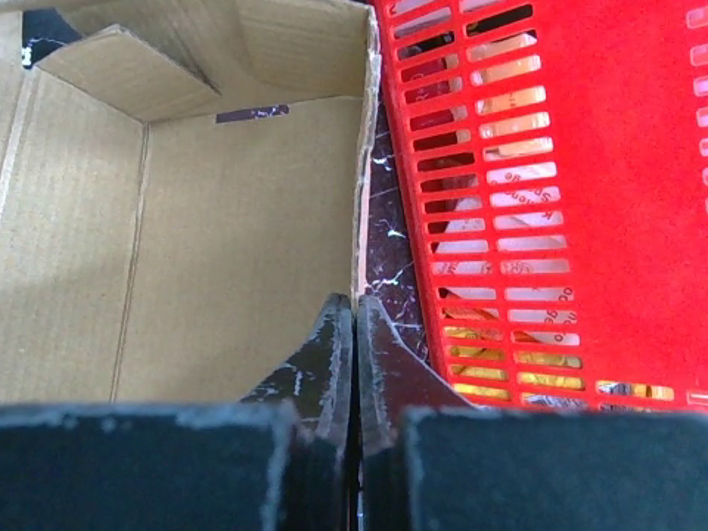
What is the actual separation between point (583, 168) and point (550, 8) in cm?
9.2

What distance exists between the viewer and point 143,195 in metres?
0.217

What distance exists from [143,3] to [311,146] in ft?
0.222

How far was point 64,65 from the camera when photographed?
18.1cm

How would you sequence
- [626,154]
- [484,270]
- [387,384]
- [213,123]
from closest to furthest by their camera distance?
[387,384] < [213,123] < [626,154] < [484,270]

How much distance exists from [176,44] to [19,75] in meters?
0.050

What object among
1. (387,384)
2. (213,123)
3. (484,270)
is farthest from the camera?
(484,270)

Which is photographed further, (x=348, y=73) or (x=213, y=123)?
(x=213, y=123)

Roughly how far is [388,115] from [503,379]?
0.197 metres

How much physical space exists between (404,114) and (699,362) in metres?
0.231

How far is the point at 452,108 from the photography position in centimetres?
36.5

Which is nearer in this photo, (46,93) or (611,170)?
(46,93)

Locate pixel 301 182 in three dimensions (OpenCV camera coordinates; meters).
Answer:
(-0.018, -0.029, 0.197)

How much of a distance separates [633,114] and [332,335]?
10.43 inches

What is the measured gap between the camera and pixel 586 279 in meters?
0.345

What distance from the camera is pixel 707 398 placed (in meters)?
0.327

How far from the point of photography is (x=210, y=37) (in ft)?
0.563

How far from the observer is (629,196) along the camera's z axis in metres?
0.318

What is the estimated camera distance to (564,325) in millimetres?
362

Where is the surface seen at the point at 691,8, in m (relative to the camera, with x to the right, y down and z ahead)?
(0.168, -0.128, 0.276)

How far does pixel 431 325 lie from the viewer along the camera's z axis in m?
0.419

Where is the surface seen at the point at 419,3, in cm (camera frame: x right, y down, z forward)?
(4.2, -16.6, 35.7)

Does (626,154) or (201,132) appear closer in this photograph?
(201,132)
